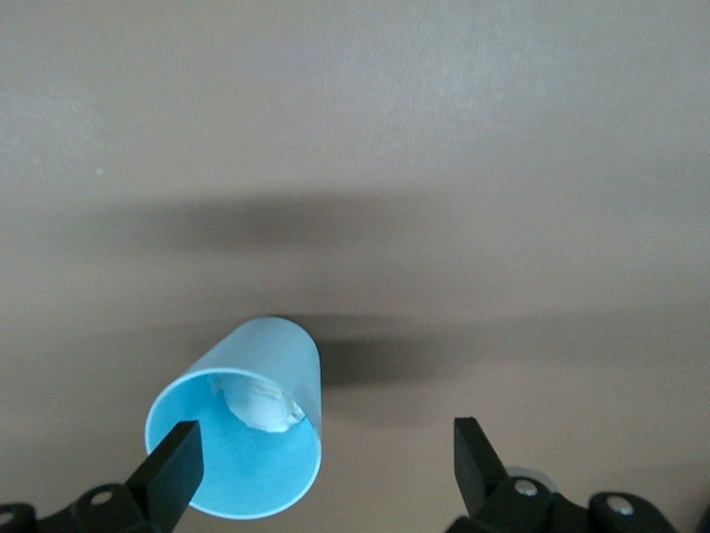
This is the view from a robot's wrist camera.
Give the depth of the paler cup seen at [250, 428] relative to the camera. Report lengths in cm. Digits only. 24.3
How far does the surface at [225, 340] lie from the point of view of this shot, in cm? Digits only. 22.3
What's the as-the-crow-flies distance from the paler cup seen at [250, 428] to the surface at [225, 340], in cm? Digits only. 5.7
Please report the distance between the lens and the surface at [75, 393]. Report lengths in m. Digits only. 0.271
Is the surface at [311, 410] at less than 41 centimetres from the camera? yes
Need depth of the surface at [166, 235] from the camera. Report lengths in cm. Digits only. 24.0
